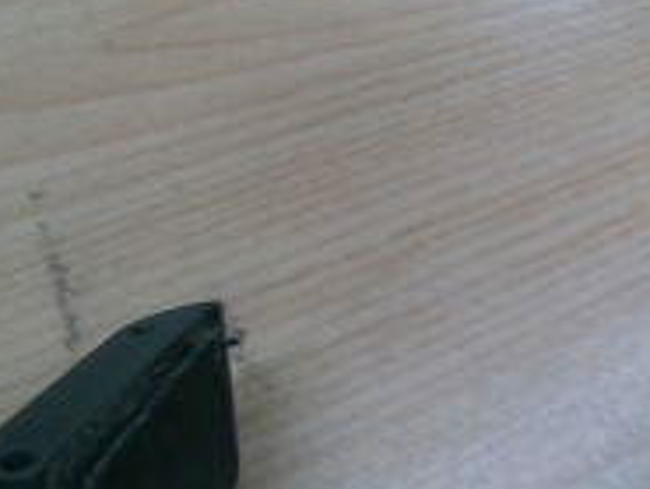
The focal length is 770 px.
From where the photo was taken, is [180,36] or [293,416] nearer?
[293,416]

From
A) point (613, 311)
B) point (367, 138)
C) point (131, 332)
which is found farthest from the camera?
point (367, 138)

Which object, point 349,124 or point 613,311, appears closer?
point 613,311

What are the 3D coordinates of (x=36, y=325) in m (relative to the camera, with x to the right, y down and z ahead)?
(-0.041, 0.012, 0.121)

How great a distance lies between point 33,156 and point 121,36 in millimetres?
28

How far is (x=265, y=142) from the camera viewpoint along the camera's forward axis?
0.132m

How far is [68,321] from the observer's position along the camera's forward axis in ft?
0.397

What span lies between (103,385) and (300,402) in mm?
38

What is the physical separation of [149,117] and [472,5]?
6.1 cm

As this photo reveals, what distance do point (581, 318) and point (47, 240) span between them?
3.27 inches

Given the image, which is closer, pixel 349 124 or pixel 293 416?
pixel 293 416

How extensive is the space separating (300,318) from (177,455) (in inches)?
1.53

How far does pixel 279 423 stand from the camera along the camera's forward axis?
0.107 m

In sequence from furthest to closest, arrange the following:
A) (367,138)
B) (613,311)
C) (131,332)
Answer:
1. (367,138)
2. (613,311)
3. (131,332)

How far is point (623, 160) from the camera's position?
0.389ft

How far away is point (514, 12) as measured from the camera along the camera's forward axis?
0.454 feet

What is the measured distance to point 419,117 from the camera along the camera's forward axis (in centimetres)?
13.0

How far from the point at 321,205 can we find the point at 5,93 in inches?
2.43

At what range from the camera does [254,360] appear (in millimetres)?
112

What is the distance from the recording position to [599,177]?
0.117 meters

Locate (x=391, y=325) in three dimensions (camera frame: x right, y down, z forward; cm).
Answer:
(1.0, 1.2, 11.1)

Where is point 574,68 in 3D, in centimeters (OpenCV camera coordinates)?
(4.3, -3.1, 13.0)

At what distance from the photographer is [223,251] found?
12.3cm
